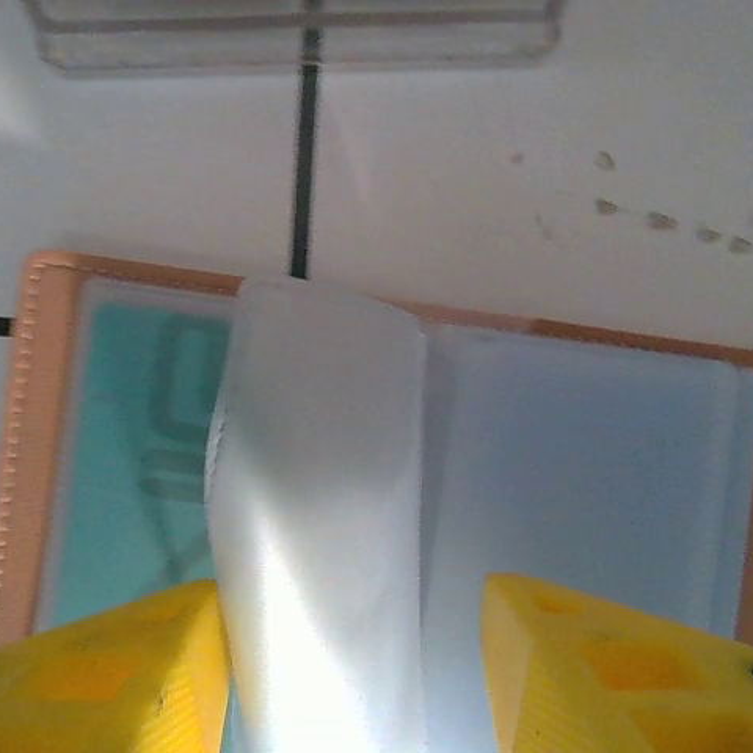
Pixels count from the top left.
- How far is it from the fingertips to the teal credit card seen at <140, 455>? [cm]
- About 5.3 centimeters straight-line.
- What is the distance that the fingertips are from the card holder seen at <27, 472>? [cm]
- 7.3 centimeters in a straight line.
